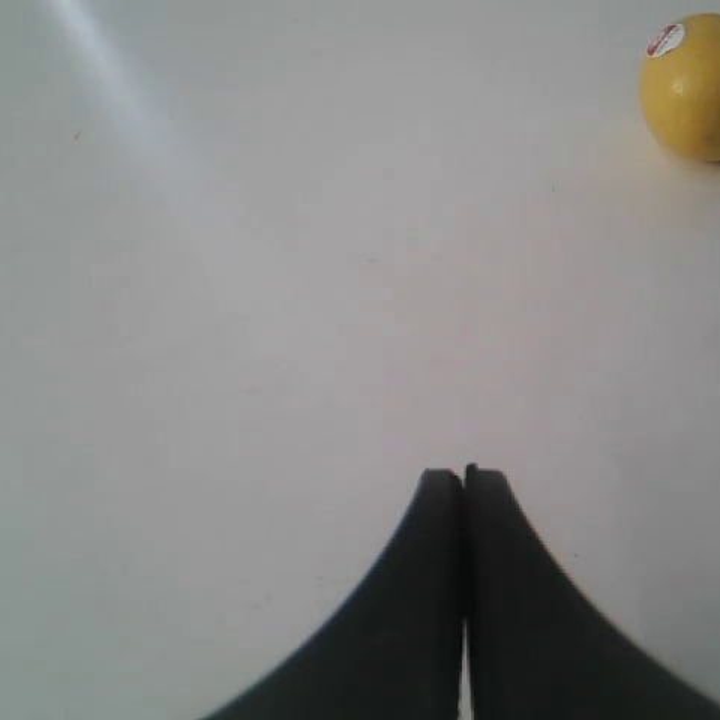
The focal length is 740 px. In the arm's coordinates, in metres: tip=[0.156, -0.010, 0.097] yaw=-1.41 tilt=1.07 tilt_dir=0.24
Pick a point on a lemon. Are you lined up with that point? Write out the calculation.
Lemon: pixel (713, 89)
Where the gripper would land, going straight down: (516, 700)
Offset right in the picture: about 0.092 m
Offset up in the picture: about 0.203 m
Picture right, in the arm's axes = (cos(yaw), sin(yaw)) = (cos(-1.41), sin(-1.41)) = (0.160, -0.987)
Picture up, in the arm's axes = (-sin(yaw), cos(yaw)) = (0.987, 0.160)
Move = offset right * picture right + offset up * picture up = 0.092 * (0.160, -0.987) + 0.203 * (0.987, 0.160) = (0.215, -0.058) m
Goal = tip + move = (0.156, -0.010) + (0.215, -0.058) = (0.371, -0.068) m
Length of the move = sqrt(0.215^2 + (-0.058)^2) = 0.223 m
Lined up (within 0.02 m)? 0.223 >= 0.02, so no
